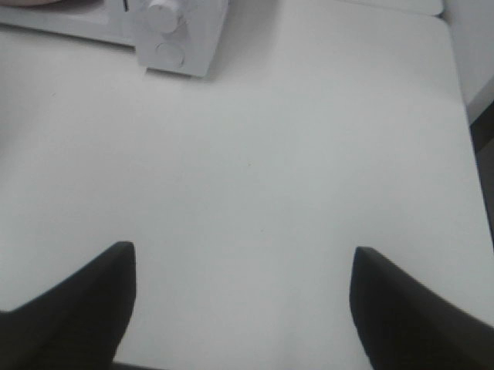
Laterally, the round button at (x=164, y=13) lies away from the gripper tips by 0.08 metres to the left.
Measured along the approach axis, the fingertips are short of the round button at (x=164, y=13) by 0.35 metres.
